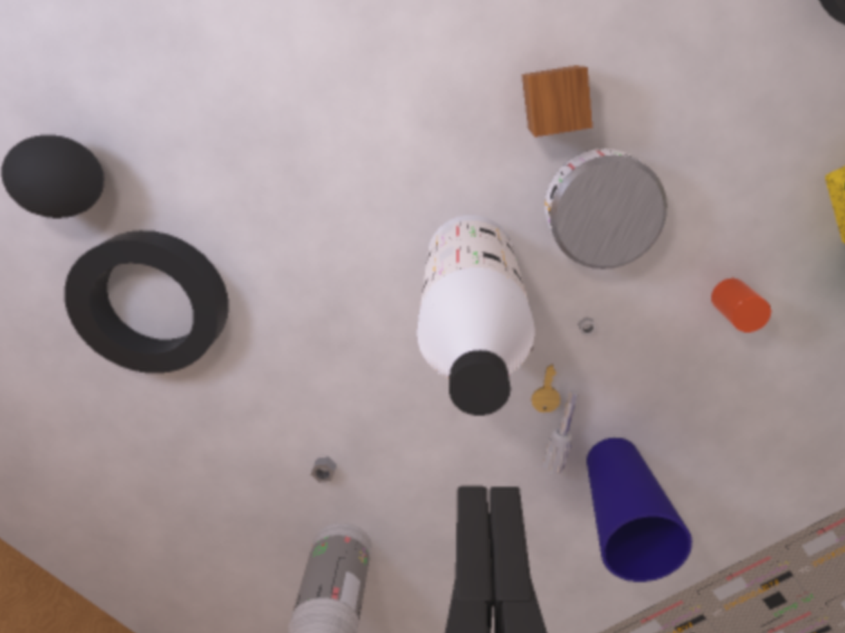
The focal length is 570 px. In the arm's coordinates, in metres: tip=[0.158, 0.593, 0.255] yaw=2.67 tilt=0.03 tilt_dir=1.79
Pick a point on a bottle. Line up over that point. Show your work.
Bottle: at (474, 313)
Going straight down, the gripper lands at: (467, 207)
Error right in the image ≈ 0.001 m
Error up in the image ≈ -0.017 m
Image right, in the arm's axes = (cos(yaw), sin(yaw)) = (cos(2.67), sin(2.67)) = (-0.891, 0.454)
Image up, in the arm's axes = (-sin(yaw), cos(yaw)) = (-0.454, -0.891)
Move = error right * image right + error up * image up = 0.001 * (-0.891, 0.454) + (-0.017) * (-0.454, -0.891) = (0.007, 0.016) m
Target = tip + move = (0.158, 0.593) + (0.007, 0.016) = (0.165, 0.609) m
Length of the move = sqrt(0.007^2 + 0.016^2) = 0.017 m
Lined up before moving (within 0.02 m)? 0.017 < 0.02, so yes
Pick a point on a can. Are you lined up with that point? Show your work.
Can: at (605, 208)
Going straight down, the gripper lands at: (467, 207)
Error right in the image ≈ 0.097 m
Error up in the image ≈ 0.009 m
Image right, in the arm's axes = (cos(yaw), sin(yaw)) = (cos(2.67), sin(2.67)) = (-0.891, 0.454)
Image up, in the arm's axes = (-sin(yaw), cos(yaw)) = (-0.454, -0.891)
Move = error right * image right + error up * image up = 0.097 * (-0.891, 0.454) + 0.009 * (-0.454, -0.891) = (-0.091, 0.036) m
Target = tip + move = (0.158, 0.593) + (-0.091, 0.036) = (0.067, 0.629) m
Length of the move = sqrt((-0.091)^2 + 0.036^2) = 0.098 m
Lined up (within 0.02 m)? 0.098 >= 0.02, so no
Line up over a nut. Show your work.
Nut: at (590, 330)
Going straight down, the gripper lands at: (467, 207)
Error right in the image ≈ 0.104 m
Error up in the image ≈ -0.103 m
Image right, in the arm's axes = (cos(yaw), sin(yaw)) = (cos(2.67), sin(2.67)) = (-0.891, 0.454)
Image up, in the arm's axes = (-sin(yaw), cos(yaw)) = (-0.454, -0.891)
Move = error right * image right + error up * image up = 0.104 * (-0.891, 0.454) + (-0.103) * (-0.454, -0.891) = (-0.046, 0.139) m
Target = tip + move = (0.158, 0.593) + (-0.046, 0.139) = (0.112, 0.732) m
Length of the move = sqrt((-0.046)^2 + 0.139^2) = 0.146 m
Lined up before moving (within 0.02 m)? 0.146 >= 0.02, so no
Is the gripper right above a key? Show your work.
Key: at (547, 393)
Going straight down, the gripper lands at: (467, 207)
Error right in the image ≈ 0.072 m
Error up in the image ≈ -0.165 m
Image right, in the arm's axes = (cos(yaw), sin(yaw)) = (cos(2.67), sin(2.67)) = (-0.891, 0.454)
Image up, in the arm's axes = (-sin(yaw), cos(yaw)) = (-0.454, -0.891)
Move = error right * image right + error up * image up = 0.072 * (-0.891, 0.454) + (-0.165) * (-0.454, -0.891) = (0.011, 0.180) m
Target = tip + move = (0.158, 0.593) + (0.011, 0.180) = (0.169, 0.773) m
Length of the move = sqrt(0.011^2 + 0.180^2) = 0.180 m
Lined up (within 0.02 m)? 0.180 >= 0.02, so no
